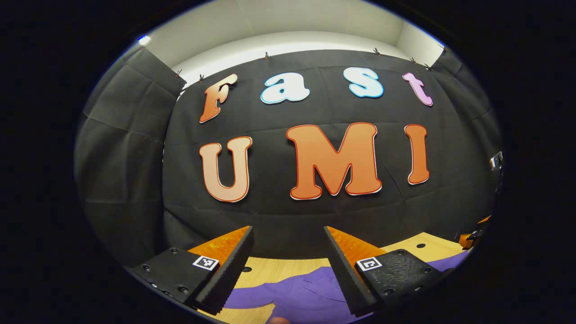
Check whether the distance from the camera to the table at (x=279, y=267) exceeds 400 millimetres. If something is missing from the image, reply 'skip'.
Yes.

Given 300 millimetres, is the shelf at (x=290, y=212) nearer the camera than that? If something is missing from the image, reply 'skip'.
skip

